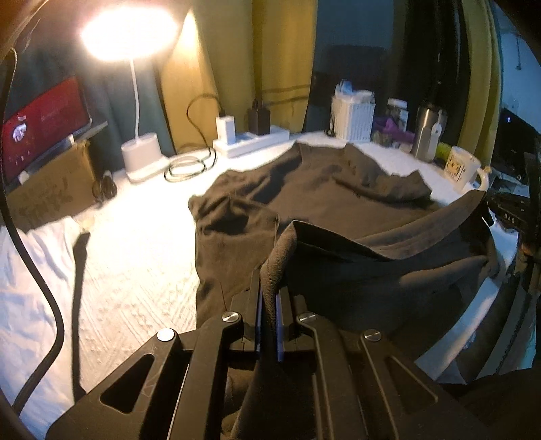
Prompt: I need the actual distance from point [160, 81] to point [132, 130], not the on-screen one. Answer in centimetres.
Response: 13.0 cm

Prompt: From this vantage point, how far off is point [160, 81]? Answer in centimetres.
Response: Maybe 32.7 cm.

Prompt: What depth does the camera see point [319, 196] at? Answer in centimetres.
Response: The camera is 32.3 cm from point [319, 196].

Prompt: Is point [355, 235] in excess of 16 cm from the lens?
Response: yes

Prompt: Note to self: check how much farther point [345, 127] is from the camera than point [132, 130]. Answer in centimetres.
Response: Roughly 11.4 cm.

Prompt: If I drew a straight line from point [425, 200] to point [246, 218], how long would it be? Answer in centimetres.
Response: Best guess: 30.6 cm.

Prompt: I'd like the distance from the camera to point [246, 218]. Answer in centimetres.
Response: It's about 27.3 cm away.

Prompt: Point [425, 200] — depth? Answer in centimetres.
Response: Roughly 28.6 cm.

